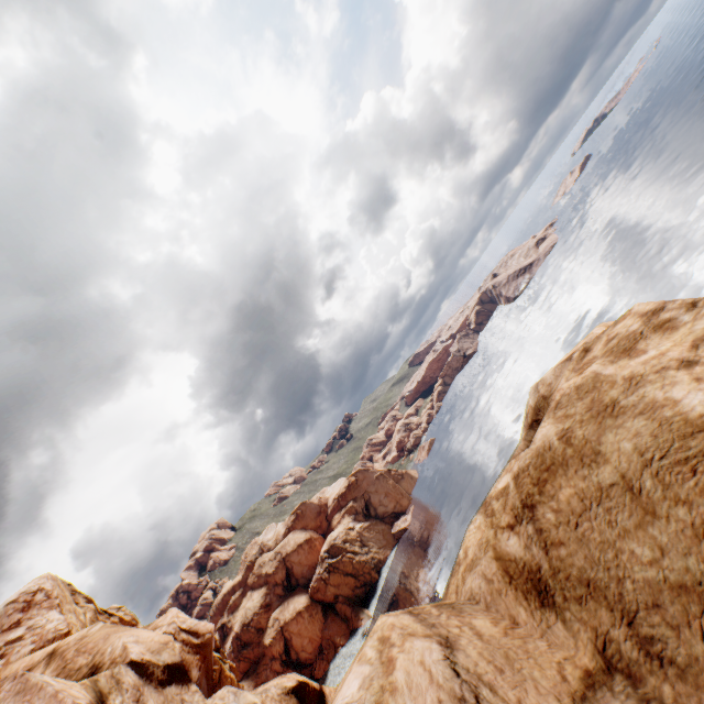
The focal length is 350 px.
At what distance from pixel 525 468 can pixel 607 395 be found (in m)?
1.16

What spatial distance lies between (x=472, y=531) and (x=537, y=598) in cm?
127

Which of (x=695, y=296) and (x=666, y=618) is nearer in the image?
(x=666, y=618)

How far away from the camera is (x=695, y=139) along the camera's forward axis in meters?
79.0

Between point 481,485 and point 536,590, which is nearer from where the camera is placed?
point 536,590

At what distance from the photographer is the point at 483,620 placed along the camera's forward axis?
3080 mm

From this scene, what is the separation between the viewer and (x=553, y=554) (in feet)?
9.87

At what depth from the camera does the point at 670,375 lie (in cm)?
250

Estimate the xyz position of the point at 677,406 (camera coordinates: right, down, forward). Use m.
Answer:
(2.15, 0.36, 2.33)

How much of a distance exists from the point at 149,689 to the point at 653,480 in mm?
6882

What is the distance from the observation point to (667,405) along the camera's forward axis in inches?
95.0

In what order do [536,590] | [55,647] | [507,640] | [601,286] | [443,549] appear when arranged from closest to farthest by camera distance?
[507,640], [536,590], [55,647], [443,549], [601,286]

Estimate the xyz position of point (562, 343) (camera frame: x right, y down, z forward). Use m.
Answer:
(46.42, -1.82, 77.56)

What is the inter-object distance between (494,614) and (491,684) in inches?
36.7

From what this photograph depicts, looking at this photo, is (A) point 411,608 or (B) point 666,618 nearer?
(B) point 666,618

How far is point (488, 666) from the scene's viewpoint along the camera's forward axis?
2496 mm

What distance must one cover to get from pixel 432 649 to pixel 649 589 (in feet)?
5.03

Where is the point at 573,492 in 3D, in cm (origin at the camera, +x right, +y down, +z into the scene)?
(194, 123, 308)

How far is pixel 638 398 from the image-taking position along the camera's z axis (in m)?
2.69

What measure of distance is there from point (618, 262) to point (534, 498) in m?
94.7

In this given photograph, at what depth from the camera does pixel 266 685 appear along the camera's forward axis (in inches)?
220

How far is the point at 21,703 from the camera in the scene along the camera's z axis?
334cm

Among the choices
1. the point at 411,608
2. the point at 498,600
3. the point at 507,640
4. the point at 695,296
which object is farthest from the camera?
the point at 695,296
